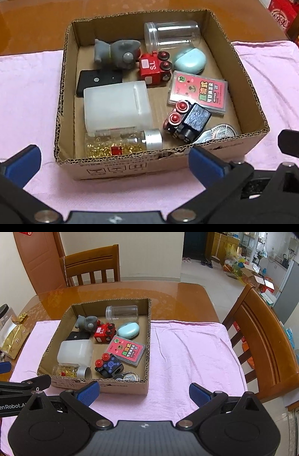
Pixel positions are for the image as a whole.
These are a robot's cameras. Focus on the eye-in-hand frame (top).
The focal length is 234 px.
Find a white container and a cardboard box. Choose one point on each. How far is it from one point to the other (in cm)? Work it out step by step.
White container: at (117, 107), depth ≈ 28.5 cm
Cardboard box: at (247, 83), depth ≈ 27.7 cm
Offset across the image ≈ 17.6 cm
Depth offset = 28.5 - 27.7 = 0.8 cm
Distance = sqrt(offset across the image^2 + depth offset^2) = sqrt(17.6^2 + 0.8^2) = 17.6 cm
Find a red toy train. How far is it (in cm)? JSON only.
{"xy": [154, 69], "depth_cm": 33.8}
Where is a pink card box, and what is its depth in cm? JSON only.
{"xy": [198, 92], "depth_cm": 32.3}
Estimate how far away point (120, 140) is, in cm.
27.0
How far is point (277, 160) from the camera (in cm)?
27.7
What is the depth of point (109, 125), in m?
0.280
